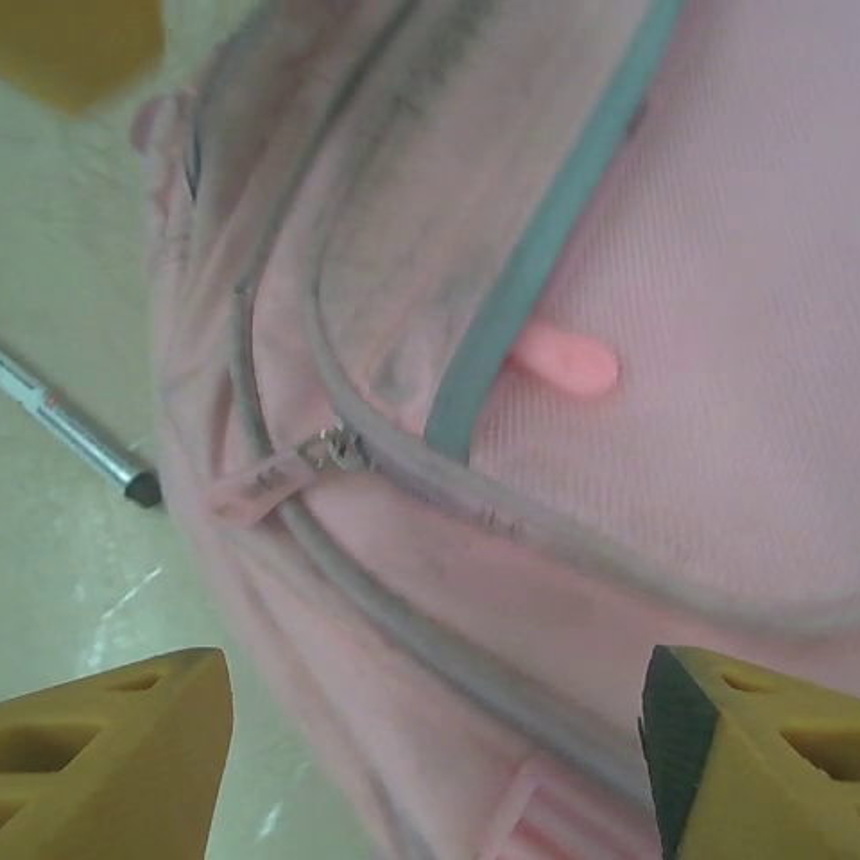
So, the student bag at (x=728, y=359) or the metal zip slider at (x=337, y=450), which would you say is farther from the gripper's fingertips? student bag
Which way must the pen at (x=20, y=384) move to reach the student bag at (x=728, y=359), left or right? right
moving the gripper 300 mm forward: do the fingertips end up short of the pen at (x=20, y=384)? No.
